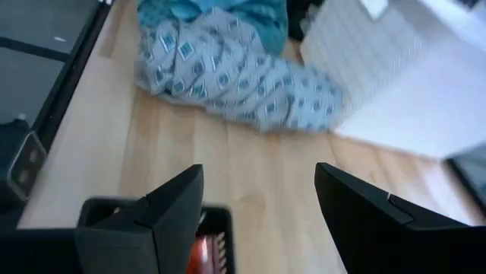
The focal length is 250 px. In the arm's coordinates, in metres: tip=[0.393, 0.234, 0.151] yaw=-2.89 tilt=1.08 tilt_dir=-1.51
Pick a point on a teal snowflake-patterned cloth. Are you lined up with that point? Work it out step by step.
Teal snowflake-patterned cloth: pixel (262, 12)
Where the gripper would land if lowered straight down: (206, 248)
Error right in the picture ≈ 0.054 m
Error up in the picture ≈ 0.375 m
Picture right, in the arm's axes = (cos(yaw), sin(yaw)) = (cos(-2.89), sin(-2.89)) = (-0.969, -0.249)
Picture up, in the arm's axes = (-sin(yaw), cos(yaw)) = (0.249, -0.969)
Move = error right · picture right + error up · picture up = 0.054 · (-0.969, -0.249) + 0.375 · (0.249, -0.969) = (0.041, -0.377) m
Goal = tip + move = (0.393, 0.234) + (0.041, -0.377) = (0.434, -0.143) m
Length of the move = √(0.041² + (-0.377)²) = 0.379 m
Lined up (within 0.02 m)? 0.379 ≥ 0.02, so no
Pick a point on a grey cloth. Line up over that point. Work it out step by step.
Grey cloth: pixel (205, 65)
Where the gripper would land if lowered straight down: (206, 248)
Error right in the picture ≈ -0.025 m
Error up in the picture ≈ 0.186 m
Picture right, in the arm's axes = (cos(yaw), sin(yaw)) = (cos(-2.89), sin(-2.89)) = (-0.969, -0.249)
Picture up, in the arm's axes = (-sin(yaw), cos(yaw)) = (0.249, -0.969)
Move = error right · picture right + error up · picture up = -0.025 · (-0.969, -0.249) + 0.186 · (0.249, -0.969) = (0.071, -0.174) m
Goal = tip + move = (0.393, 0.234) + (0.071, -0.174) = (0.464, 0.060) m
Length of the move = √(0.071² + (-0.174)²) = 0.188 m
Lined up before moving (within 0.02 m)? 0.188 ≥ 0.02, so no
